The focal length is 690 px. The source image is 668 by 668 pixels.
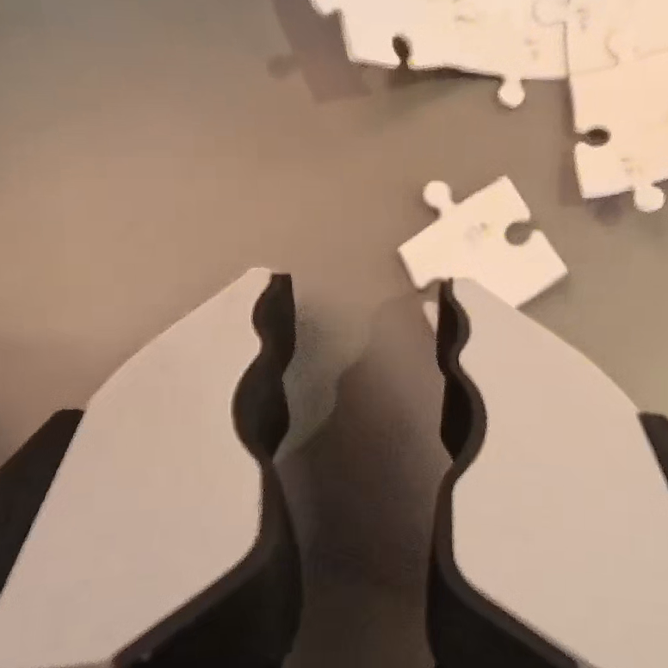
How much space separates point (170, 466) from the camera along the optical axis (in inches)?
3.32

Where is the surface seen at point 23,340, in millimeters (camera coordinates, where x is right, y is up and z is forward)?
(-68, -2, 156)

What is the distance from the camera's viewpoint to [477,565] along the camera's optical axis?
0.234 ft

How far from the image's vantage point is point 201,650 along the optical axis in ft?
0.218

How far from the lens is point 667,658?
6.2cm

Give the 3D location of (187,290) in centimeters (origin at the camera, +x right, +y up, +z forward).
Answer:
(-3.2, 0.9, 15.5)

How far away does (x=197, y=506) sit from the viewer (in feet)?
0.258

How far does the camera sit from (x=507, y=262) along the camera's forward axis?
147 mm

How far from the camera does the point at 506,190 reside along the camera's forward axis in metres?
0.149

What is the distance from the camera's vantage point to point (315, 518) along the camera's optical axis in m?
0.143

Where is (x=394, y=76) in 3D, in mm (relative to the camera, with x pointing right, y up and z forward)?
(14, 59, 160)

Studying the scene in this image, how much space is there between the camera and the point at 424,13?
0.149 metres
